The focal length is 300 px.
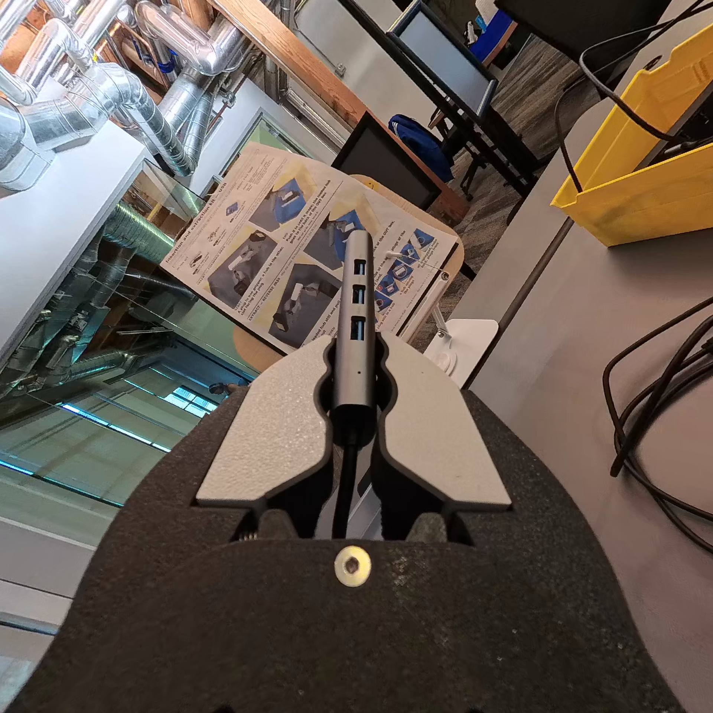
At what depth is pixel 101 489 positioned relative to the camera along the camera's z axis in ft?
11.531

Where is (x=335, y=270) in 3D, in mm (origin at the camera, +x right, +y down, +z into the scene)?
(-31, -130, 453)

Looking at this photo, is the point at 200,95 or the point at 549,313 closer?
the point at 549,313

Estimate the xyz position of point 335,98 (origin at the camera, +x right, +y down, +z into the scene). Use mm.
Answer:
(-181, -2178, 2529)

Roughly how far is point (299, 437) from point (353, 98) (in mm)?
3353

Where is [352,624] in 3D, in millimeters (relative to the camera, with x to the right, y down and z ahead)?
(-1, 39, 43)

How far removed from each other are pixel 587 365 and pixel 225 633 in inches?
15.80

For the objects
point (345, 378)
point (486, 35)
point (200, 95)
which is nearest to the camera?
point (345, 378)

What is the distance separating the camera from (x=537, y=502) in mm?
64

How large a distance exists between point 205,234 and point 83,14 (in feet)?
8.951

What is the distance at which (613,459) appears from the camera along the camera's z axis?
0.872 feet

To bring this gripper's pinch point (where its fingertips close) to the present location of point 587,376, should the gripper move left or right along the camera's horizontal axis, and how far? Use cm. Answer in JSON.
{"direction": "right", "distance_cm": 25.3}

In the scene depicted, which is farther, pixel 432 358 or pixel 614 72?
pixel 614 72

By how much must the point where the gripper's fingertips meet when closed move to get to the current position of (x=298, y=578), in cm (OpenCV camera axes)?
(-0.8, 4.4, -9.6)

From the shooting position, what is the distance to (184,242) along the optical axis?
53.3 centimetres

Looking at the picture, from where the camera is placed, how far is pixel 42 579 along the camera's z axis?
2258 mm

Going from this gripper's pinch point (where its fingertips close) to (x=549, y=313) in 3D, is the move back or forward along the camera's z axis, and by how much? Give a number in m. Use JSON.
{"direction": "forward", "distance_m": 0.276}

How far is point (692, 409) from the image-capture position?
242 millimetres

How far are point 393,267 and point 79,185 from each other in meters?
2.855

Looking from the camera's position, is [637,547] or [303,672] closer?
[303,672]

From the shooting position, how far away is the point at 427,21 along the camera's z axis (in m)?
0.804

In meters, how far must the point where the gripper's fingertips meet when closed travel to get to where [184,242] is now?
0.530

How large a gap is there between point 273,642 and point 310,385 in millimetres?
62

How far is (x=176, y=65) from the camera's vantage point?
2836mm

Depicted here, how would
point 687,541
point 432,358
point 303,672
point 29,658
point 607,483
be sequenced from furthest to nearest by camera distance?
point 29,658
point 432,358
point 607,483
point 687,541
point 303,672

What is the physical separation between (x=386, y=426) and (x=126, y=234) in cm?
448.5

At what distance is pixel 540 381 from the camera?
0.371m
